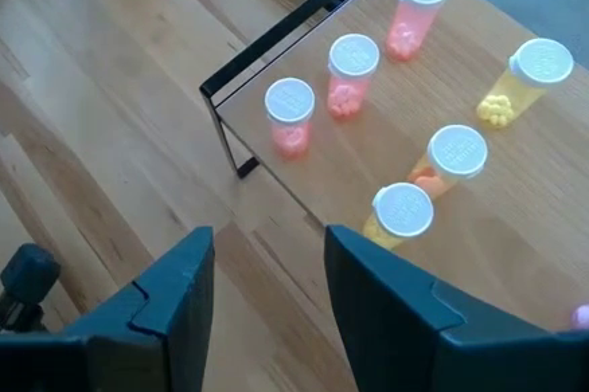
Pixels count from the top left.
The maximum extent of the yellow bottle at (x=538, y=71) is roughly 0.06 m.
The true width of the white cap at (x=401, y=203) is 0.03 m.
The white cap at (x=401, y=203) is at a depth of 0.21 m.
